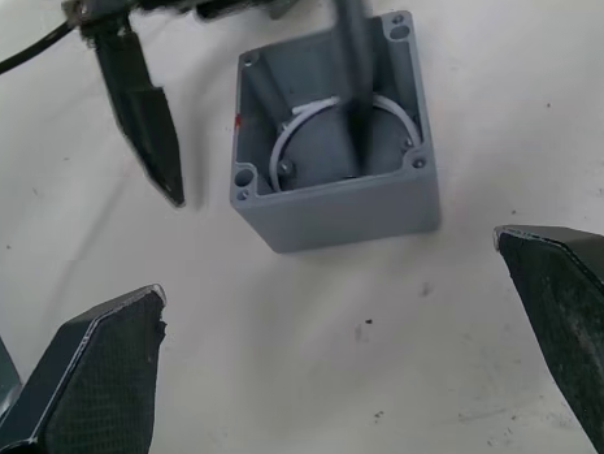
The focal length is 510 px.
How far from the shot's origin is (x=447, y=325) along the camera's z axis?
0.585 feet

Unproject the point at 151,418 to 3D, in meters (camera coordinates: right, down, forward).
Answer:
(-0.027, 0.035, 0.091)

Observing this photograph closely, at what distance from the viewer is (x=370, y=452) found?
0.17 m

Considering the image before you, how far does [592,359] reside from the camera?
0.242 ft

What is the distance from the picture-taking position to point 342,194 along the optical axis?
0.17 metres

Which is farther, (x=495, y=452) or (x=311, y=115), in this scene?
(x=311, y=115)

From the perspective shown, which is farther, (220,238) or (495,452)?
(220,238)

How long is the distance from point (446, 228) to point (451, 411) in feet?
0.22

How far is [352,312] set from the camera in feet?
0.62

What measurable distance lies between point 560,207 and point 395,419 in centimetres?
9.7

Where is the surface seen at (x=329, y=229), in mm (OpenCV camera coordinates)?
(10, 1, 190)

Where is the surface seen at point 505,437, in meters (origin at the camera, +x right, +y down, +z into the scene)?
(0.064, 0.066, 0.159)

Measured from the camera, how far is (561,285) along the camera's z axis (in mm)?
82

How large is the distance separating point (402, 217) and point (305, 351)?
0.06m

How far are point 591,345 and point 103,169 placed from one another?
0.23m

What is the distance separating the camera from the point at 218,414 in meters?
0.18

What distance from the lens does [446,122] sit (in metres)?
0.21

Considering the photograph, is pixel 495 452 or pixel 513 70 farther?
pixel 513 70

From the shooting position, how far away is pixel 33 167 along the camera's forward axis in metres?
0.27

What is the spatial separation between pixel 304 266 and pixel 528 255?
11.6cm

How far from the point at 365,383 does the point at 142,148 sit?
0.12 metres
